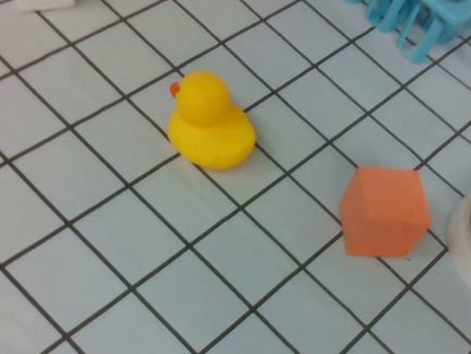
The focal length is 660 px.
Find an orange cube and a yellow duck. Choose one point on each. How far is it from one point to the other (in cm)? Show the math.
Orange cube: at (382, 210), depth: about 35.3 cm
Yellow duck: at (209, 121), depth: about 36.5 cm
Difference across the image: about 10.6 cm
Depth difference = 36.5 - 35.3 = 1.2 cm
Total distance = sqrt(difference across the image^2 + depth difference^2) = sqrt(10.6^2 + 1.2^2) = 10.7 cm
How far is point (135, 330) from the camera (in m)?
0.327
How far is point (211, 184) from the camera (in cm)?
38.1
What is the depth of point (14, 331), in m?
0.313
